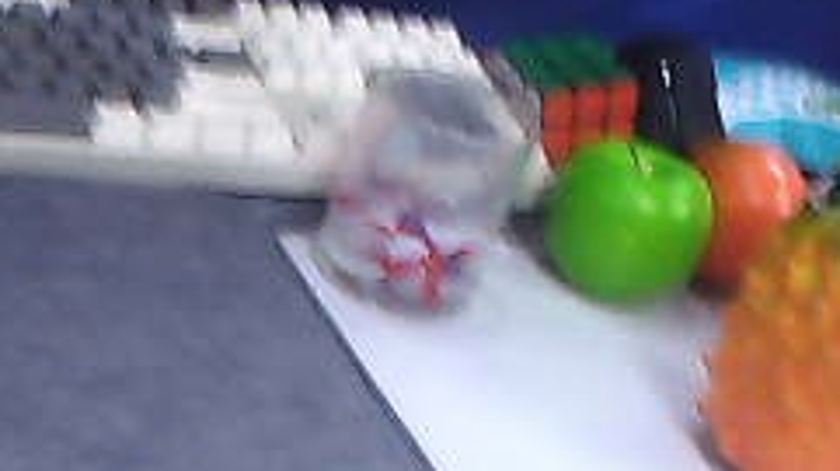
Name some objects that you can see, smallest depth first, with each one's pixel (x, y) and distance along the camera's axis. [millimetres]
1. clear glass cup: [430, 165]; 655 mm
2. green apple: [629, 221]; 737 mm
3. red apple: [754, 186]; 797 mm
4. rubik's cube: [583, 92]; 803 mm

